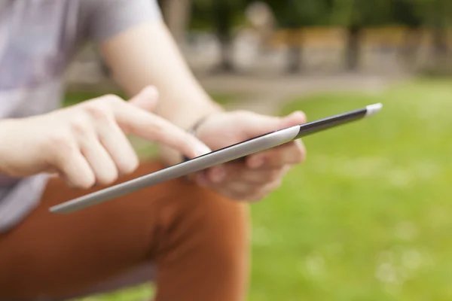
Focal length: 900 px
Q1. Please tell me the depth of the tablet computer as seen from the camera.
A1. 733 mm.

